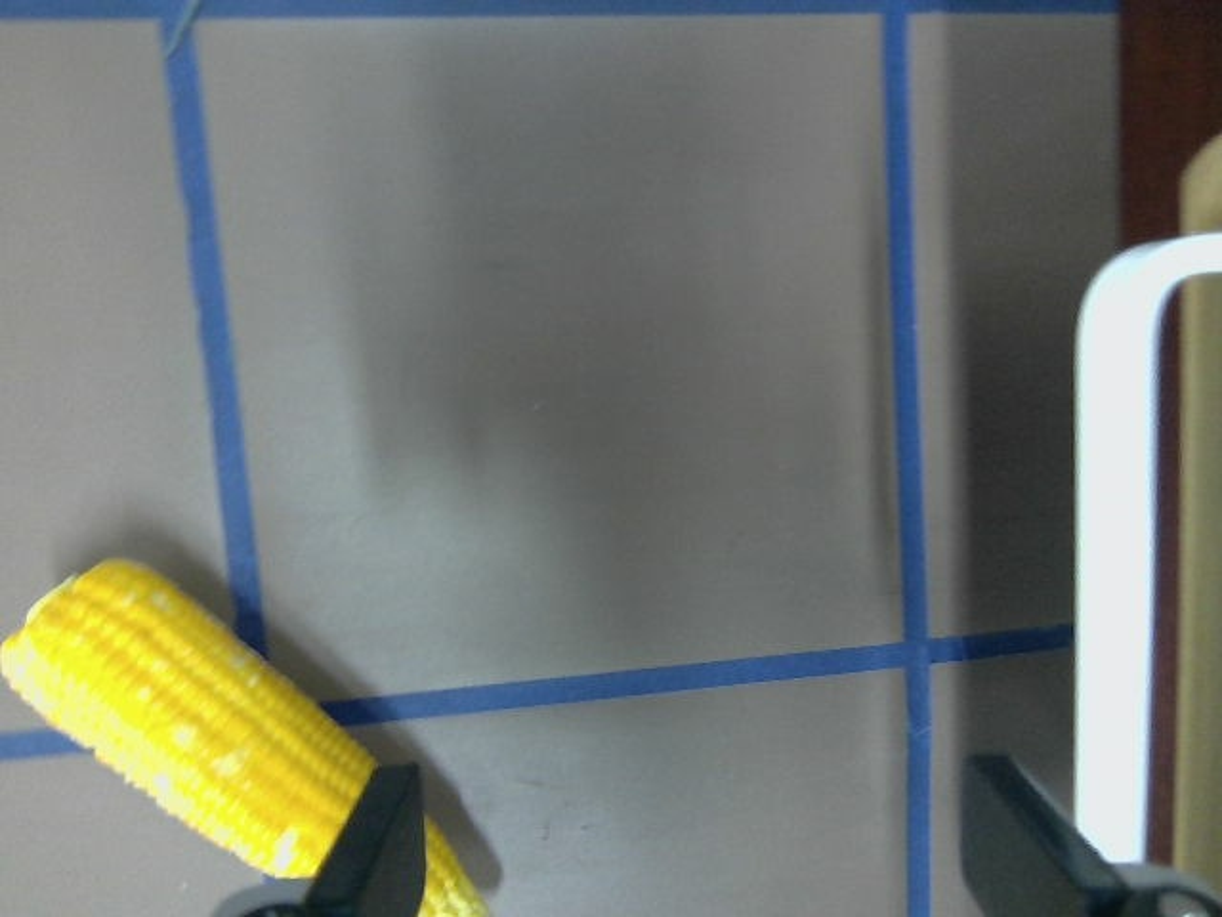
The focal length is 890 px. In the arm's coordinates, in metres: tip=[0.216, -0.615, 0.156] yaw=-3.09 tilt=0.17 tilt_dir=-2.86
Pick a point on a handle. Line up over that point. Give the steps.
Handle: at (1116, 535)
Spot straight below the gripper: (580, 589)
Error right in the image: about 0.092 m
Error up in the image: about 0.039 m
Image right, in the arm's axes = (cos(yaw), sin(yaw)) = (cos(-3.09), sin(-3.09)) = (-0.999, -0.052)
Image up, in the arm's axes = (-sin(yaw), cos(yaw)) = (0.052, -0.999)
Move = error right * image right + error up * image up = 0.092 * (-0.999, -0.052) + 0.039 * (0.052, -0.999) = (-0.090, -0.044) m
Goal = tip + move = (0.216, -0.615) + (-0.090, -0.044) = (0.126, -0.659) m
Length of the move = sqrt((-0.090)^2 + (-0.044)^2) = 0.100 m
Lined up before the move (within 0.02 m)? 0.100 >= 0.02, so no
